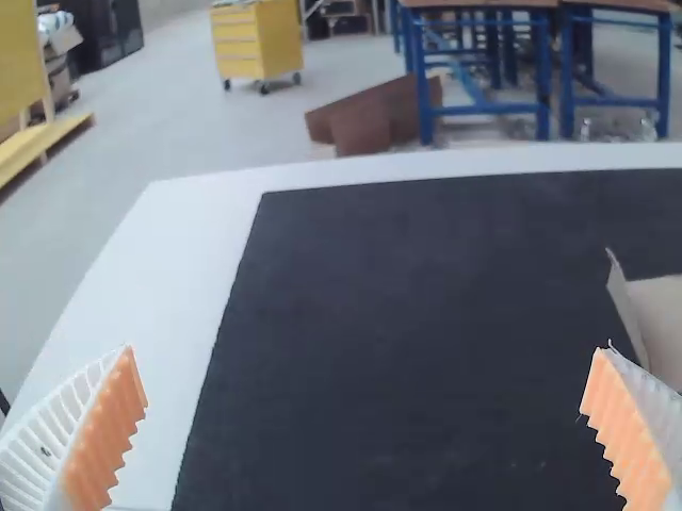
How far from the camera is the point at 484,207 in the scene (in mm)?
859

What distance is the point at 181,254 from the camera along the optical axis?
81.7cm

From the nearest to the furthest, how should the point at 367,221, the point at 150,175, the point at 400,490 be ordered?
the point at 400,490
the point at 367,221
the point at 150,175

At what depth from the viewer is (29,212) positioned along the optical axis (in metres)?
3.077

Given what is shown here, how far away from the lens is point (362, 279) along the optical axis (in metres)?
0.713

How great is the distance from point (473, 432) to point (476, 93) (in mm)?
3280

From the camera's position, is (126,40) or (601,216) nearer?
(601,216)

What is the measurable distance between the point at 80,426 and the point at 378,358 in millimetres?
495

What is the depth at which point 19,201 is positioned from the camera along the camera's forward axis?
328.6 cm

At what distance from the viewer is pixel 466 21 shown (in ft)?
9.303

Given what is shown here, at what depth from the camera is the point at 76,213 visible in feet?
9.658

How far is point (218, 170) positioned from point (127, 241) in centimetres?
246.4

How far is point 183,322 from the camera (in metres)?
0.669

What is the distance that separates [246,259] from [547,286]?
15.50 inches

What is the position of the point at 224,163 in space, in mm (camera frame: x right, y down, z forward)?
(-839, -601, 3322)

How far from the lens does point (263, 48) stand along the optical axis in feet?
15.153

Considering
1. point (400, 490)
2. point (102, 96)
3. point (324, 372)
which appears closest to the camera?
point (400, 490)

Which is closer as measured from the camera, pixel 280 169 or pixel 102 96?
pixel 280 169

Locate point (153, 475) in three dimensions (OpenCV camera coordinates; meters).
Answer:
(-0.192, 0.188, 0.466)

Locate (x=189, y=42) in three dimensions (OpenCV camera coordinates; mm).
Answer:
(-2678, -3365, 7881)

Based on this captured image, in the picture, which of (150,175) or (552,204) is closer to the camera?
(552,204)

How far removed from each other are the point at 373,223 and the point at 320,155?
8.057 feet

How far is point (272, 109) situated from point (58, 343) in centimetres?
387.0
